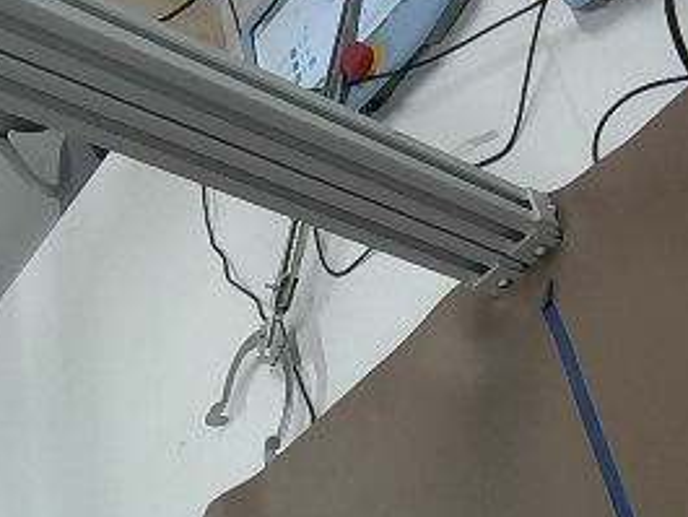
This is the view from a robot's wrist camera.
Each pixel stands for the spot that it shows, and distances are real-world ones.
What's the spatial distance between point 11,307 and point 53,11? Tell me briefly.
The distance from point 11,307 to point 53,11 is 1241 mm.

850 mm — is point 11,307 closer than that to the camera?
nope

Can you tell me which is farther away, point 232,352 or point 639,146? Answer in a sentence.
Comparing point 232,352 with point 639,146, the object at greater depth is point 232,352.

